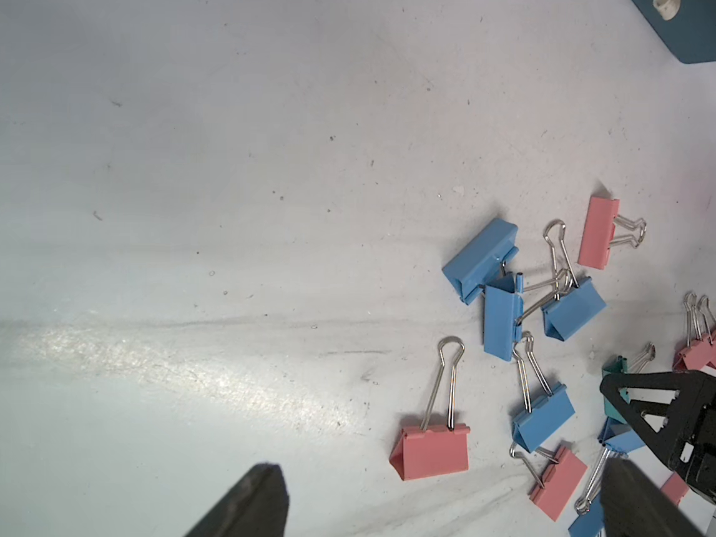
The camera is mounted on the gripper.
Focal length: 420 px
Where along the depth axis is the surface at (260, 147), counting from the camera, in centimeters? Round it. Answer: Its depth is about 20 centimeters.
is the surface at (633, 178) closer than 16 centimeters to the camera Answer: No.
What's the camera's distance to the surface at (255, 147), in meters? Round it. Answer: 0.20 meters.
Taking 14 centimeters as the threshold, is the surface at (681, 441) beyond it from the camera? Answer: Yes.
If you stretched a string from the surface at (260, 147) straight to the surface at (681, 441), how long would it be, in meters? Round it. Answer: Just about 0.31 meters.
